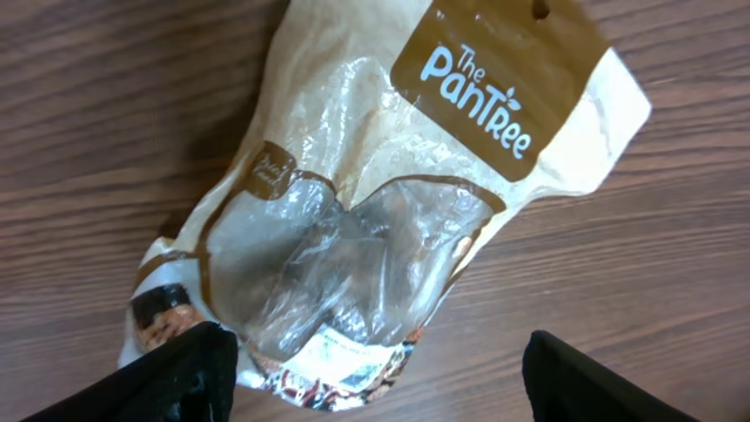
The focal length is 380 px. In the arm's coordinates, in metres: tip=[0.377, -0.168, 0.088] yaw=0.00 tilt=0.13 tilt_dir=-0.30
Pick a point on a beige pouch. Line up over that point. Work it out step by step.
Beige pouch: at (451, 110)
Where the gripper would land: (354, 222)
Offset right in the picture ≈ 0.035 m
Offset up in the picture ≈ 0.043 m
Picture right, in the arm's axes = (cos(yaw), sin(yaw)) = (cos(0.00), sin(0.00)) = (1.000, 0.000)
Picture up, in the arm's axes = (-sin(yaw), cos(yaw)) = (0.000, 1.000)
Move = offset right × picture right + offset up × picture up = 0.035 × (1.000, 0.000) + 0.043 × (0.000, 1.000) = (0.035, 0.043) m
Goal = tip + move = (0.377, -0.168) + (0.035, 0.043) = (0.412, -0.125) m
Distance to move = √(0.035² + 0.043²) = 0.055 m
Lined up already (within 0.02 m)? 0.055 ≥ 0.02, so no
